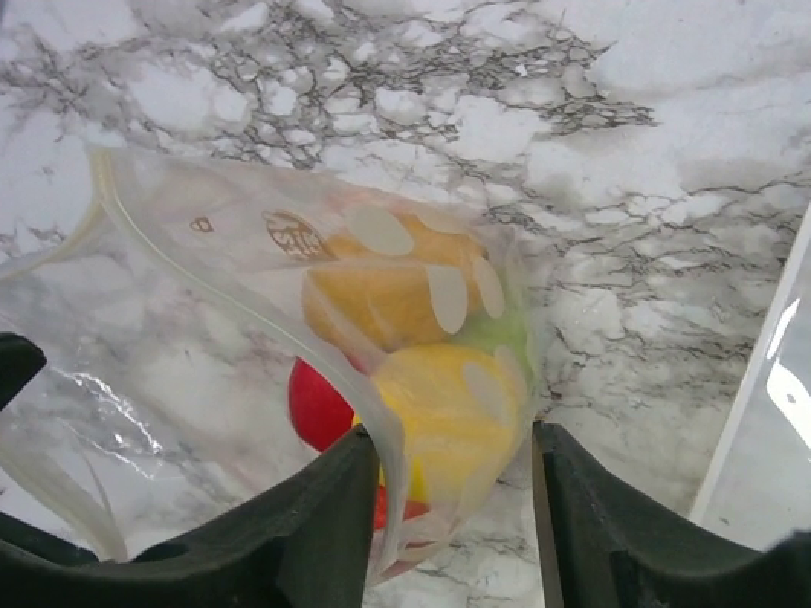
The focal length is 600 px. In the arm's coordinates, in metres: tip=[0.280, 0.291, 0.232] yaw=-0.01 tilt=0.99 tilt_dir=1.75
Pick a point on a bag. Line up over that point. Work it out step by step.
Bag: pixel (184, 397)
Where the gripper would land: (577, 425)
Offset right in the image ≈ -0.284 m
Offset up in the image ≈ 0.021 m
Image right, in the arm's axes = (cos(yaw), sin(yaw)) = (cos(-0.01), sin(-0.01)) = (1.000, -0.010)
Image up, in the arm's axes = (-sin(yaw), cos(yaw)) = (0.010, 1.000)
Move = offset right × image right + offset up × image up = -0.284 × (1.000, -0.010) + 0.021 × (0.010, 1.000) = (-0.284, 0.024) m
New position = tip + move = (0.280, 0.291) + (-0.284, 0.024) = (-0.004, 0.315) m
Length of the move = √((-0.284)² + 0.024²) = 0.285 m
Lined up already (within 0.02 m)? 0.285 ≥ 0.02, so no
